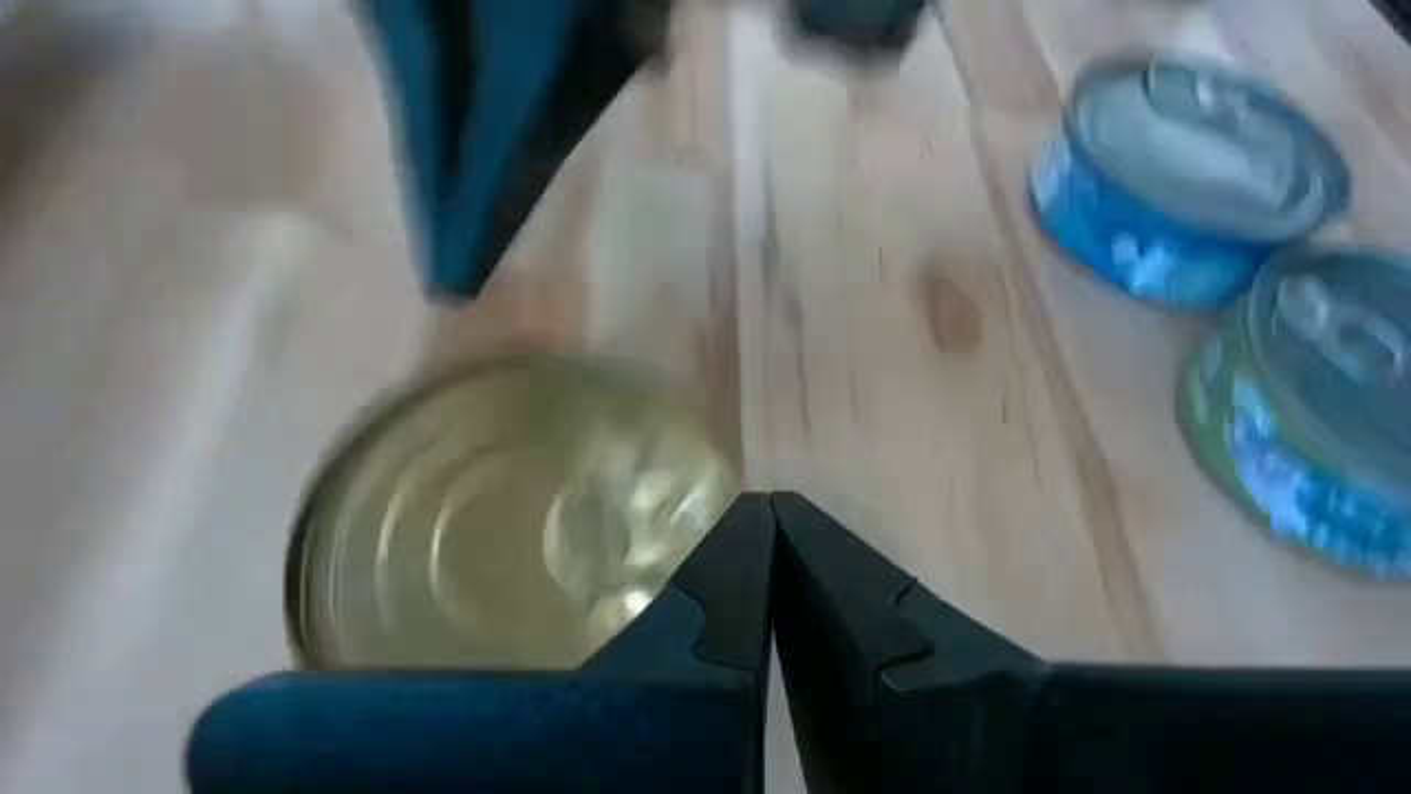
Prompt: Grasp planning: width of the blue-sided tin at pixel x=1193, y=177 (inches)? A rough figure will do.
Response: 3 inches

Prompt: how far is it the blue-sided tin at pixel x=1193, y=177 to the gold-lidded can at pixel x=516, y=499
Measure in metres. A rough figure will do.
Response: 0.22 metres

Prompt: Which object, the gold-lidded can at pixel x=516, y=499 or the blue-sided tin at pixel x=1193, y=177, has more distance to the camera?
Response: The blue-sided tin

